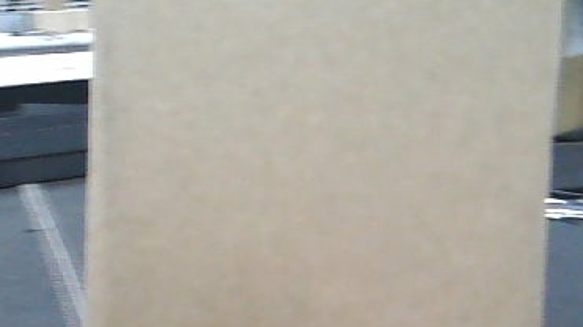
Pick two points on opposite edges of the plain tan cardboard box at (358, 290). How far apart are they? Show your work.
Physical size ≈ 4.8 cm
Endpoints: (87, 285), (542, 295)
Size in pixels = √((542 − 87)² + (295 − 285)²) = 455 px
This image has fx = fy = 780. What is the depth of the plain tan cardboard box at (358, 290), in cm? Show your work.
Distance = focal length × physical size ÷ size in pixels = 780 × 4.8 ÷ 455 = 8.2 cm
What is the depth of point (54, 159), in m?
1.152
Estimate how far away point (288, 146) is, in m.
0.080
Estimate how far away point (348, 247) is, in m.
0.080
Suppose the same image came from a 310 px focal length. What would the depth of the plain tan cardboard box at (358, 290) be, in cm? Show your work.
Distance = focal length × physical size ÷ size in pixels = 310 × 4.8 ÷ 455 = 3.3 cm
